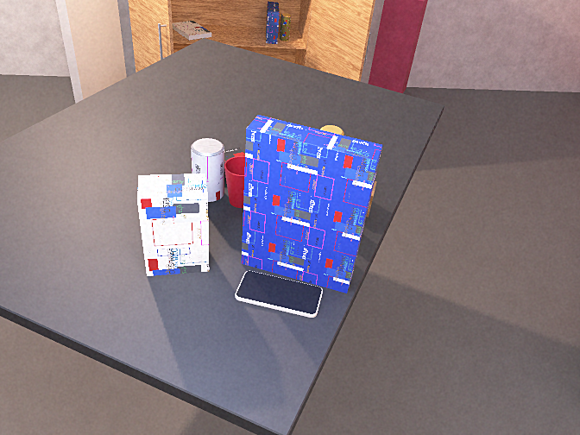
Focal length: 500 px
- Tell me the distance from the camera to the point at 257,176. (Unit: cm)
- From the lens, the point at 257,176 is about 81.3 cm away.
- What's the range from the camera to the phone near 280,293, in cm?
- The phone near 280,293 lies at roughly 88.4 cm from the camera.
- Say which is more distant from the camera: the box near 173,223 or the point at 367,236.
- Between the point at 367,236 and the box near 173,223, the one that lies farther from the camera is the point at 367,236.
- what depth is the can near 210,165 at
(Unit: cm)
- The camera depth at the can near 210,165 is 101.6 cm.
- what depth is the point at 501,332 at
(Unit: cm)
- The estimated depth of the point at 501,332 from the camera is 200.0 cm.
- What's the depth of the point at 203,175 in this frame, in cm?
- The point at 203,175 appears at a camera distance of 85.9 cm.
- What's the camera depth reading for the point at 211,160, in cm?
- The photo places the point at 211,160 at a depth of 101.0 cm.
